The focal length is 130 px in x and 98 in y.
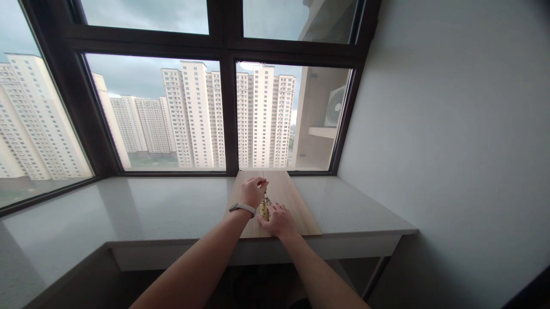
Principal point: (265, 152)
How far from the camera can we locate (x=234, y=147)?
85.8cm

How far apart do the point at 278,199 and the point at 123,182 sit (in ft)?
3.80

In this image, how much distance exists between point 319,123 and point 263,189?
1.59m

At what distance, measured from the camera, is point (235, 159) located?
2.879 ft

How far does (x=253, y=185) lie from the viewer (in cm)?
42.1

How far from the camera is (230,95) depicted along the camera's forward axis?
2.438 ft

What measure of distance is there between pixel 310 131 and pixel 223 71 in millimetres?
1368

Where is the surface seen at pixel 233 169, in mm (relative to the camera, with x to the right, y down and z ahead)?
(-216, 153, 896)

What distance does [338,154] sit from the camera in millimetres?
942

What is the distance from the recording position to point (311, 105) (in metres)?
1.62

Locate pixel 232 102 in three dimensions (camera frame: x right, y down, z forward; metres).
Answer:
(-0.187, -0.376, 0.755)

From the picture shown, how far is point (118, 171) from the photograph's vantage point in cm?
92.2

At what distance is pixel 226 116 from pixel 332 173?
90.3 cm

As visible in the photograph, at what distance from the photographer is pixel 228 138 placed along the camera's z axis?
83.5cm

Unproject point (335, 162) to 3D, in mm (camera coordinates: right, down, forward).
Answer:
(498, 98, 963)

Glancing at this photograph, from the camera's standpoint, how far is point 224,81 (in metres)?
0.72
